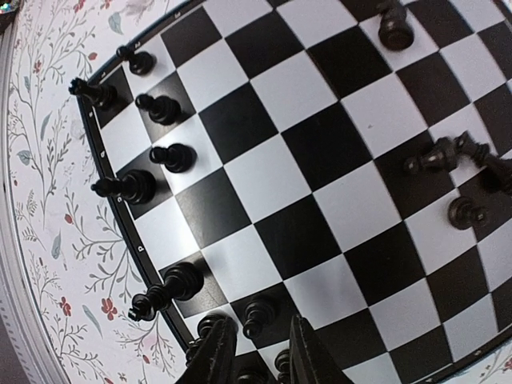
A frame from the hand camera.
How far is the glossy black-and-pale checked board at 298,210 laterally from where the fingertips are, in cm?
right 1.8 cm
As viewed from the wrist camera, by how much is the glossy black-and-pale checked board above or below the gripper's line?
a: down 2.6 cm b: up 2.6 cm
b
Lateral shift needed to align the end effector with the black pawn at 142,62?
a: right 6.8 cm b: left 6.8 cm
b
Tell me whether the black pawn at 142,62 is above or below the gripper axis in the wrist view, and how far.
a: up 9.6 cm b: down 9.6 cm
a
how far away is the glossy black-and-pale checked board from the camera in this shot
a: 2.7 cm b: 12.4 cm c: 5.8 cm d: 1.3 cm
b
